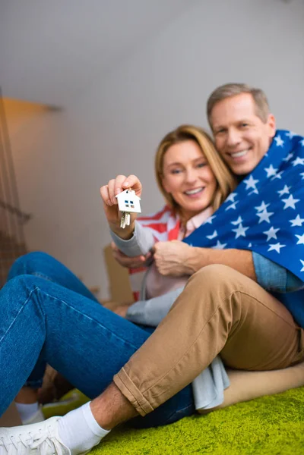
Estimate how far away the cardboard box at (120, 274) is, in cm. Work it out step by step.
Endpoints: (110, 244), (118, 305)
Actual size ≈ 38.5 cm
Size in the image = √((118 − 110)² + (305 − 244)²) = 62 px
Focal length ≈ 460 px
Depth = focal length × actual size ÷ size in the image = 460 × 38.5 ÷ 62 = 285.6 cm
